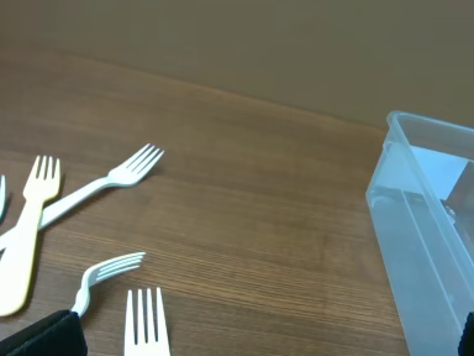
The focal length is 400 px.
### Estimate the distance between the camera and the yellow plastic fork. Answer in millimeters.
249 millimetres

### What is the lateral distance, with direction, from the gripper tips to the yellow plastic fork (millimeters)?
168 millimetres left

